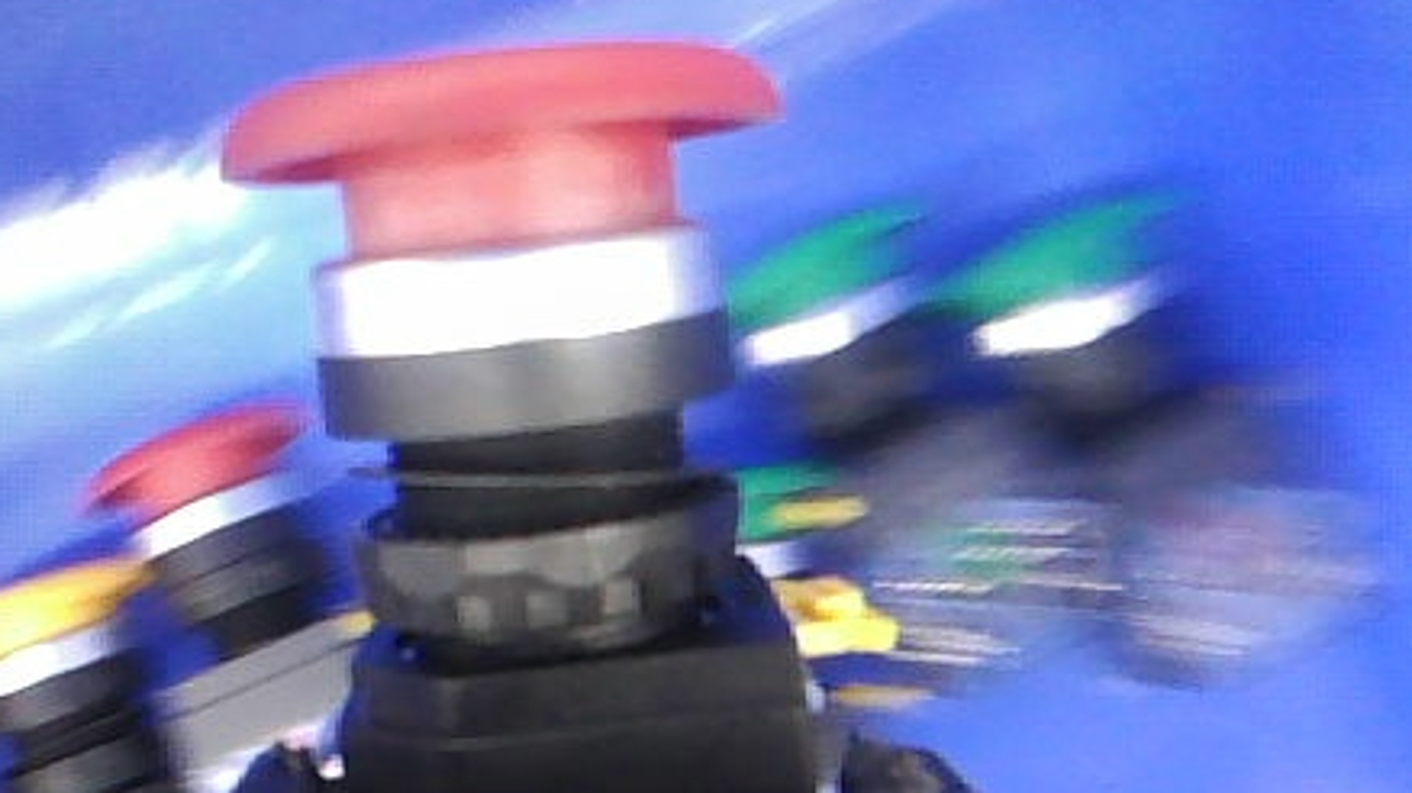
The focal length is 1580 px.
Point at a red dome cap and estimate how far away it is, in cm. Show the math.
Location: (498, 149)
Endpoints: (227, 174), (747, 124)
Apparent span = √((747 - 227)² + (174 - 124)²) = 522 px
Physical span ≈ 3.8 cm
Depth = focal length · physical span / apparent span = 1580 · 3.8 / 522 = 11.5 cm
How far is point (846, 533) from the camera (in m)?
0.259
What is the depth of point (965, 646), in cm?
25.7
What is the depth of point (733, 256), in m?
0.294
